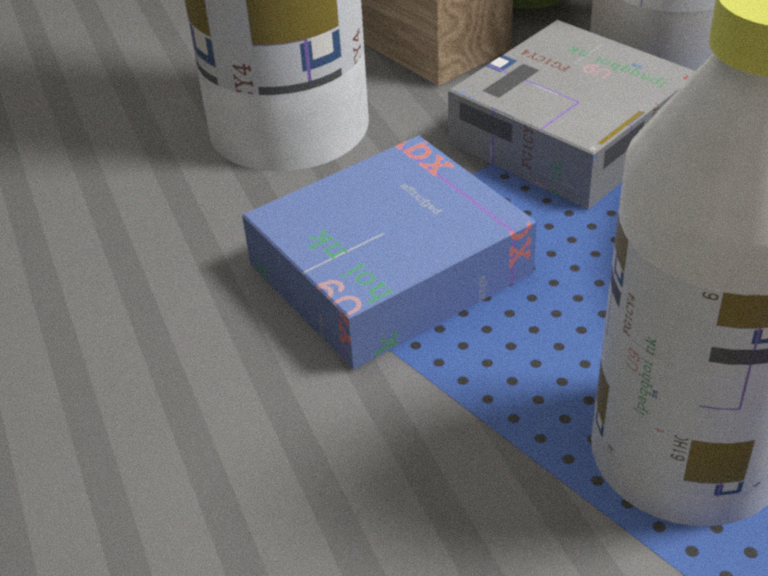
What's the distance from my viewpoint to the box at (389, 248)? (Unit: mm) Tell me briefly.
It's roughly 410 mm from the lens.
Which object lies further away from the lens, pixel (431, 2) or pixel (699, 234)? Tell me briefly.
Farther: pixel (431, 2)
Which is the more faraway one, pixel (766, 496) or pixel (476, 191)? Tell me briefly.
I'd go with pixel (476, 191).
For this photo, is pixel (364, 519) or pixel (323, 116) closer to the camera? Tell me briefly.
Pixel (364, 519) is the nearer one.
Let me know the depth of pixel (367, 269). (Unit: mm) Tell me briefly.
The depth is 402 mm.
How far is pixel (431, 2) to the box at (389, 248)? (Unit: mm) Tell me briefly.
Roughly 160 mm.
